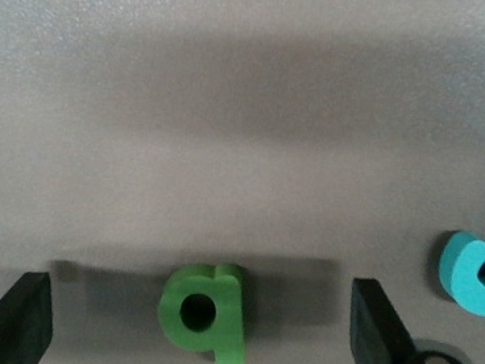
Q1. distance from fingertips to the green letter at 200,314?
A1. 0.010 metres

